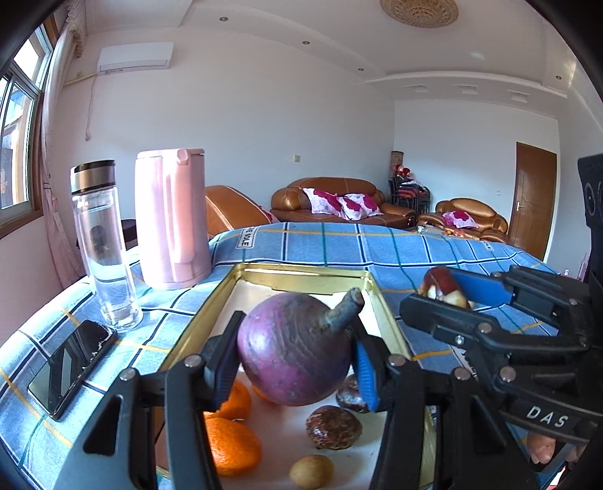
Is the surface at (366, 282) nearer to the camera than the surface at (409, 156), or the other way round?
=> The surface at (366, 282), it seems.
What's the distance from my viewpoint to the surface at (259, 202)?
=> It's about 2.71 m away.
How distant is the surface at (430, 116) from the surface at (103, 190)?
=> Estimated: 4.95 m.
